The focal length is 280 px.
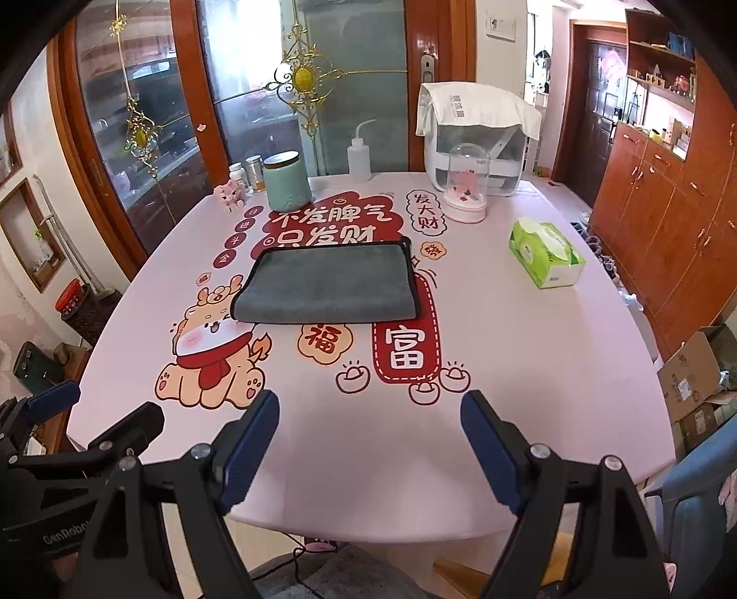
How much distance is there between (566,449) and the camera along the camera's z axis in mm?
267

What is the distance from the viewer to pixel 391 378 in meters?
0.358

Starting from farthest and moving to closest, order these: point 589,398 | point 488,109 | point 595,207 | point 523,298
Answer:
1. point 595,207
2. point 488,109
3. point 523,298
4. point 589,398

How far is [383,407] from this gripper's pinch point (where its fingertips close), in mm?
218

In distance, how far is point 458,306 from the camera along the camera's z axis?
429 millimetres

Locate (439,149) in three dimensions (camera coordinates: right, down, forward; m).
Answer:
(0.171, -0.409, 0.586)

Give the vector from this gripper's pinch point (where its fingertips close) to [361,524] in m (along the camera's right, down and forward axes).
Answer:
(-0.010, 0.187, 0.114)

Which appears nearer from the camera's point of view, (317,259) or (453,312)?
(453,312)

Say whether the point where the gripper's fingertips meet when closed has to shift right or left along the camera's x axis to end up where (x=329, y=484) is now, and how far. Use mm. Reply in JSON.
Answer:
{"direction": "left", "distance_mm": 46}

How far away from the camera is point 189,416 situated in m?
0.328

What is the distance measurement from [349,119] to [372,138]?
0.312ft

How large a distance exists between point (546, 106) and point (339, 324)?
11.902ft

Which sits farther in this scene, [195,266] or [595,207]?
[595,207]

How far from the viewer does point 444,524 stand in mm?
236

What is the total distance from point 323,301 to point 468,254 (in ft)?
0.952

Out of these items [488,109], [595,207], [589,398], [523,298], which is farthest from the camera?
[595,207]

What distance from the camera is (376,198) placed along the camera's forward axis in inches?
26.55

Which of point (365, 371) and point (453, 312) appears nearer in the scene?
point (365, 371)

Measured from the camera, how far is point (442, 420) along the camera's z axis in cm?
31.6

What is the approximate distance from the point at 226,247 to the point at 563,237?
0.723 meters

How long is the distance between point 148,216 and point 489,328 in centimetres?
153.8

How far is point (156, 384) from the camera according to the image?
361 millimetres

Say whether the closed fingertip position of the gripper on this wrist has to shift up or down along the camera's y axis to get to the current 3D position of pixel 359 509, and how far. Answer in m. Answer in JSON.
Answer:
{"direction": "down", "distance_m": 0.173}

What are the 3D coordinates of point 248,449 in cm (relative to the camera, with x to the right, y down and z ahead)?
(-4.3, 4.7, 8.5)

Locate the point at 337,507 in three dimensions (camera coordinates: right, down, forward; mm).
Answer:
(-35, 210, 257)

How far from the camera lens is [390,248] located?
0.509m

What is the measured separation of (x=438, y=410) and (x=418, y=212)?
46.2 centimetres
